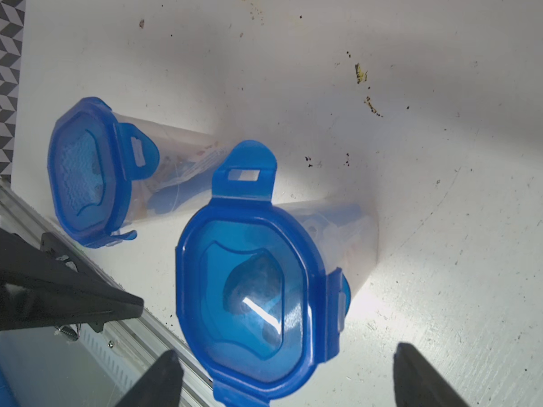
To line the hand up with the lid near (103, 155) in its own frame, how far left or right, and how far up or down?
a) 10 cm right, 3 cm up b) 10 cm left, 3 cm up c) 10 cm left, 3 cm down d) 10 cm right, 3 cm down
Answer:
b
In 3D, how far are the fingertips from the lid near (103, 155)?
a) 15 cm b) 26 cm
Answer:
a
